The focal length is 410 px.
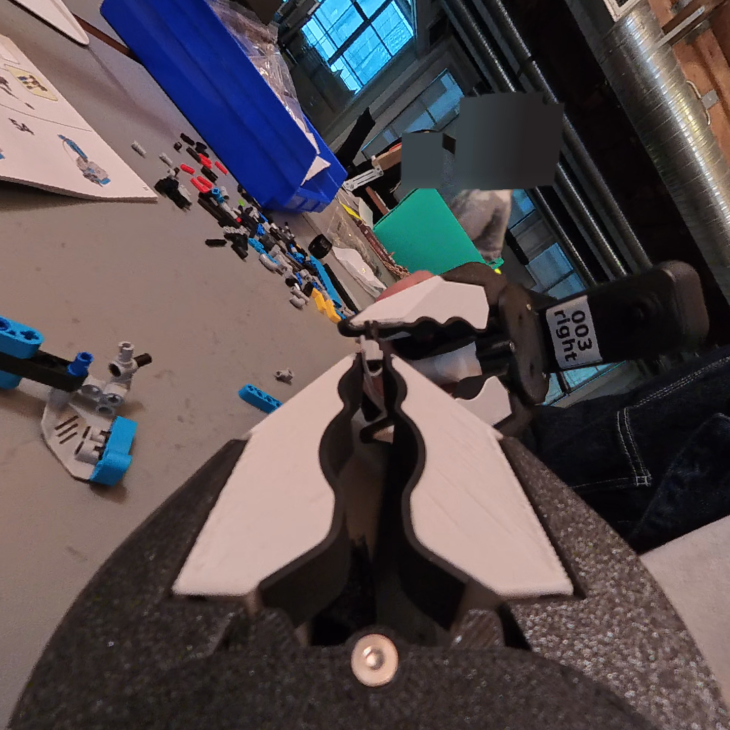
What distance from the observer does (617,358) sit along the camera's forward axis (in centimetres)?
22.0

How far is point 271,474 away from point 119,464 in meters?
0.095

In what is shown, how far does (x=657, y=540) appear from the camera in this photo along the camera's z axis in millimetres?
282

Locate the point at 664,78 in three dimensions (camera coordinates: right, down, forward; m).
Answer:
(2.097, -1.980, 2.934)

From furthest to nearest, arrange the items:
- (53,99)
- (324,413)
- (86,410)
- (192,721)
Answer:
(53,99), (86,410), (324,413), (192,721)

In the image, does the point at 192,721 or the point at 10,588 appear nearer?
the point at 192,721

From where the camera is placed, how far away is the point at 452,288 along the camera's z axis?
20.0cm

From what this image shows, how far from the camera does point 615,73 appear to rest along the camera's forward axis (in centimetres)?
314.1

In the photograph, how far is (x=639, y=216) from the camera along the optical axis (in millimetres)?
4660

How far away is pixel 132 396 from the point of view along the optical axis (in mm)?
193

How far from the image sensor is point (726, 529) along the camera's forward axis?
0.840 feet

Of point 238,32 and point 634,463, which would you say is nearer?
point 634,463

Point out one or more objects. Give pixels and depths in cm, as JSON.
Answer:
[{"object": "small grey building-block assembly", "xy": [370, 350], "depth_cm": 14.2}, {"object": "short blue beam", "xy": [259, 396], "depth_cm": 26.1}, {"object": "grey table", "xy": [157, 488], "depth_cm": 17.2}, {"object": "blue-and-grey sub-assembly", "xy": [25, 357], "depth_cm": 14.0}, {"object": "blue bin", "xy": [219, 68], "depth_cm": 49.6}]

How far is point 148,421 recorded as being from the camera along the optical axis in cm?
19.1

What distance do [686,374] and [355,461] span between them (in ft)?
0.987

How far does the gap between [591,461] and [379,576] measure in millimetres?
229

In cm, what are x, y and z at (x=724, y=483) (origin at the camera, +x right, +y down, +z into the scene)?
(25.4, 8.5, 27.3)
